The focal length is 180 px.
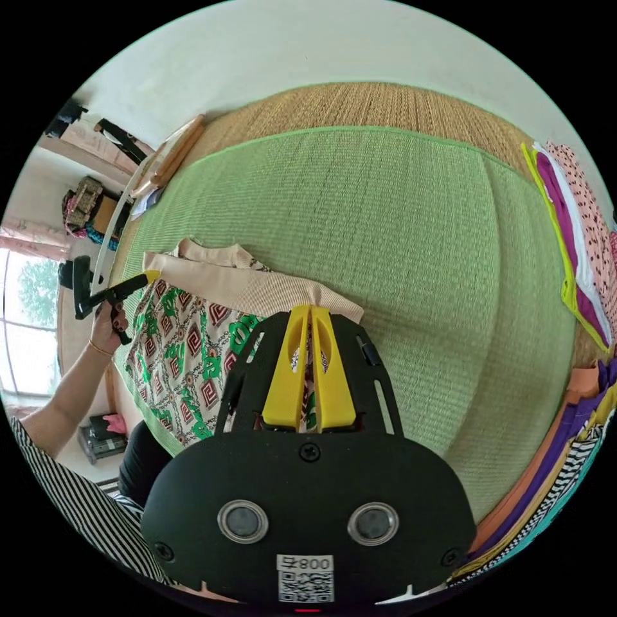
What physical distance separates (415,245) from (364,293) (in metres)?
0.09

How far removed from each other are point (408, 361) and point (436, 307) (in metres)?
0.07

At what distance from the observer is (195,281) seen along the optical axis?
288mm

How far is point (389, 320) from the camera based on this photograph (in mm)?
187

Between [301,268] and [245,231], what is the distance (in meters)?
0.13

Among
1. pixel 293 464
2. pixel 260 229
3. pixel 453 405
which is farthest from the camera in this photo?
pixel 260 229

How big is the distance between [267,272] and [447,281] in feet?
0.73

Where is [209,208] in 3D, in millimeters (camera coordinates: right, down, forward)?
(-211, -234, 325)

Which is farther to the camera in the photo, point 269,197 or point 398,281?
point 269,197

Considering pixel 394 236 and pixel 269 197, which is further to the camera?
pixel 269 197

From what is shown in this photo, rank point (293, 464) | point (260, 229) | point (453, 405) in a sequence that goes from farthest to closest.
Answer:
point (260, 229)
point (453, 405)
point (293, 464)

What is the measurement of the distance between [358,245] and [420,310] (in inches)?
4.20

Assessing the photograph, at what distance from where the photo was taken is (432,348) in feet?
0.54

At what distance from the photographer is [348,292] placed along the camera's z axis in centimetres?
20.7

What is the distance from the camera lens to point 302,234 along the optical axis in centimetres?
23.7

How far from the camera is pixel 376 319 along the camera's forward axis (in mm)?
192

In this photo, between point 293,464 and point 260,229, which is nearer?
point 293,464

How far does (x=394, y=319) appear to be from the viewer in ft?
0.60

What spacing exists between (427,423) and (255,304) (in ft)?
0.85

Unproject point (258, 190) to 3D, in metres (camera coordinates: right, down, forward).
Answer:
(-0.084, -0.227, 0.278)

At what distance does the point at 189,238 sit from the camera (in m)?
0.33

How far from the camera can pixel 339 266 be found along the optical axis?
0.21 meters

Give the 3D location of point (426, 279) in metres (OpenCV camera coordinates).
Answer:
(0.137, -0.040, 0.175)
